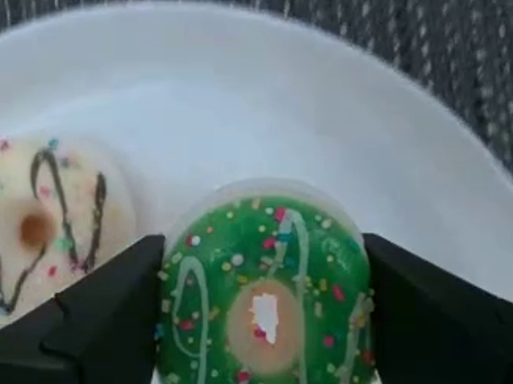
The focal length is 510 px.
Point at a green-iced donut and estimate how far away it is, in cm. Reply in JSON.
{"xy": [265, 317], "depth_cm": 8.7}
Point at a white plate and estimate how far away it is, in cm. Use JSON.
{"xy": [372, 120], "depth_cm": 12.4}
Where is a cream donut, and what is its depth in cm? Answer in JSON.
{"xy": [33, 224], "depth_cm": 12.1}
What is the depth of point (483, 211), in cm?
11.7
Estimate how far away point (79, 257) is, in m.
0.12
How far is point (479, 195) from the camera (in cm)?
11.7
